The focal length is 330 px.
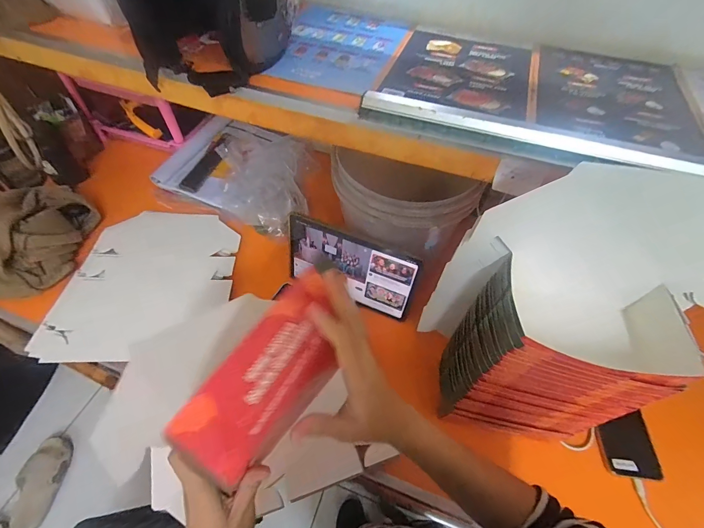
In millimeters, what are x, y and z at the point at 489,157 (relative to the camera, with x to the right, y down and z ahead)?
(171, -134, 412)

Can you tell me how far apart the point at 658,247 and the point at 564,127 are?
0.180m

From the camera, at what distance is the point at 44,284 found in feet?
2.066

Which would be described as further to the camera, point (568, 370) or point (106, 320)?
point (106, 320)

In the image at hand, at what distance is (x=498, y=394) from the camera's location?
0.418 meters

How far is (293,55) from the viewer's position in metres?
0.534

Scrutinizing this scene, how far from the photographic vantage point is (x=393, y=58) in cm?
53.5

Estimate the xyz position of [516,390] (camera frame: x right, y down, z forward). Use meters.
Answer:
(0.201, 0.155, 0.402)

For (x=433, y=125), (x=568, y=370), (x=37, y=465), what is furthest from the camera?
(x=37, y=465)

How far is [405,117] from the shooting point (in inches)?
16.42

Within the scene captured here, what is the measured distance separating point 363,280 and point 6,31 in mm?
706

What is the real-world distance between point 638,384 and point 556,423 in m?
0.146

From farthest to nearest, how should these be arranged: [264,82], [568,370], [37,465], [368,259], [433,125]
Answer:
[37,465]
[368,259]
[264,82]
[433,125]
[568,370]

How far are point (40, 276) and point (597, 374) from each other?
89.6cm

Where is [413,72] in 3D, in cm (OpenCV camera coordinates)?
(9.6, -29.9, 51.5)

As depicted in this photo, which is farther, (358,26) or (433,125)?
(358,26)

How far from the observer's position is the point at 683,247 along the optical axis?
1.195ft

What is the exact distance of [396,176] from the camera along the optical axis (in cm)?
81.6

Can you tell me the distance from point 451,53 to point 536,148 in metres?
0.287

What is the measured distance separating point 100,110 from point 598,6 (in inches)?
45.91

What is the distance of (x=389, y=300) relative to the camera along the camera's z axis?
24.46 inches

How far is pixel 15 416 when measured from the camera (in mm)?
1221
